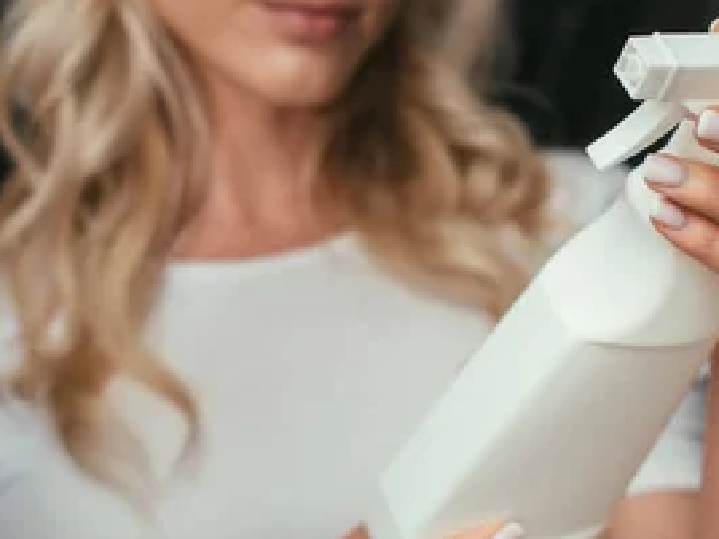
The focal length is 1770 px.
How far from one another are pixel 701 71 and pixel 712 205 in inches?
1.7

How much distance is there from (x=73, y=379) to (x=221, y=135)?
156 millimetres

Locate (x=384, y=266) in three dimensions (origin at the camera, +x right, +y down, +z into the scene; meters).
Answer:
(0.01, 0.00, 0.88)

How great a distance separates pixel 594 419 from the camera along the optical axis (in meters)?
0.53

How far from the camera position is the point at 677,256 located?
1.68 feet

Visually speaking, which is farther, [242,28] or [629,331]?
[242,28]

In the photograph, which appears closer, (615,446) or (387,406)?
(615,446)

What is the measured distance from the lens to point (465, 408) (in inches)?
21.1

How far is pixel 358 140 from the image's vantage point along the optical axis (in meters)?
0.95

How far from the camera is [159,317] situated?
2.94ft

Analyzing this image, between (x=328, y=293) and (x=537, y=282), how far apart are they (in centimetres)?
35

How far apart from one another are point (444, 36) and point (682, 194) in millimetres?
467

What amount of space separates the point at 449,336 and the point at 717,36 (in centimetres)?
38

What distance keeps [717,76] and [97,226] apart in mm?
508

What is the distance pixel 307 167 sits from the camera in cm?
94

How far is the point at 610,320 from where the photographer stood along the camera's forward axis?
51 centimetres

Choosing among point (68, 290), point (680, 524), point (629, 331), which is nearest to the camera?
point (629, 331)

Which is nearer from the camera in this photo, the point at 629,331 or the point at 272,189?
the point at 629,331

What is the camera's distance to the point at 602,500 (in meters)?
0.56

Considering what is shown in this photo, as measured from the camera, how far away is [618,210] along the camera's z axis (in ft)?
1.70

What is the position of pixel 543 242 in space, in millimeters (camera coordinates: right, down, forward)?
(89, -13, 859)

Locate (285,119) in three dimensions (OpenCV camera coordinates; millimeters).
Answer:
(-39, -79, 935)

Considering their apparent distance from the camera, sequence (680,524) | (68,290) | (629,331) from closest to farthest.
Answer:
(629,331) → (680,524) → (68,290)
